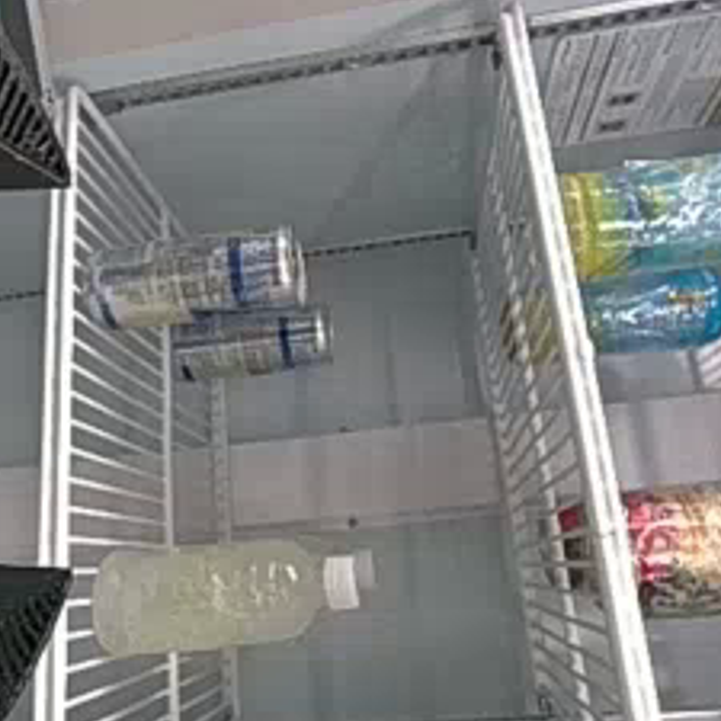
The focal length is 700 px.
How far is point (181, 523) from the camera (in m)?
0.694
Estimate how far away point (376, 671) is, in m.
0.653
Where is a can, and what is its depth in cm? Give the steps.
Position in the image: (238, 344)
Opposite edges: (173, 350), (330, 338)
Size in the image = sqrt((330 - 173)^2 + (350 - 338)^2) = 157 px
True size ≈ 12.9 cm
Distance = focal length * true size / size in the image = 700 * 12.9 / 157 = 57.5 cm
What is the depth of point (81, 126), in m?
0.469
